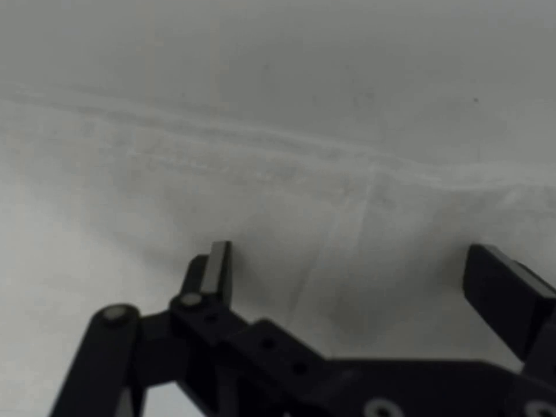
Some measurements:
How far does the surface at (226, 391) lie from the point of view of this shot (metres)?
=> The estimated depth of the surface at (226, 391) from the camera is 0.098 metres.
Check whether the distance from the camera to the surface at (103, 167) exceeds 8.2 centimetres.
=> yes
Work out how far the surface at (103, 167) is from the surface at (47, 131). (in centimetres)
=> The vector from the surface at (103, 167) to the surface at (47, 131) has a length of 2.4 centimetres.
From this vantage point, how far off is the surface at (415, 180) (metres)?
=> The estimated depth of the surface at (415, 180) from the camera is 0.158 metres.
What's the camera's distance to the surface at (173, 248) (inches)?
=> Seen from the camera, the surface at (173, 248) lies at a depth of 6.7 inches.
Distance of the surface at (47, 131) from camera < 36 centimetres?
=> yes
